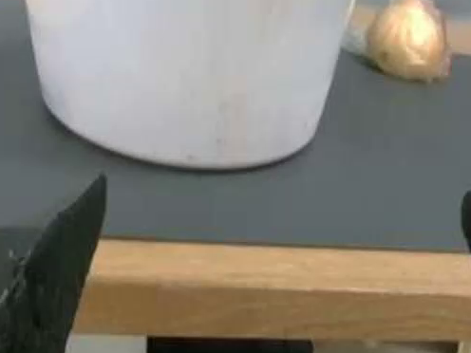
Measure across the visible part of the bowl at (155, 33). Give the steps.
Real size ≈ 18.2 cm
Endpoints: (27, 11), (336, 64)
Size in pixels = √((336 − 27)² + (64 − 11)²) = 314 px
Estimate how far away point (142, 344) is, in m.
1.058
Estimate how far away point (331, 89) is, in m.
0.434
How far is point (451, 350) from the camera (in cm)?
143.0
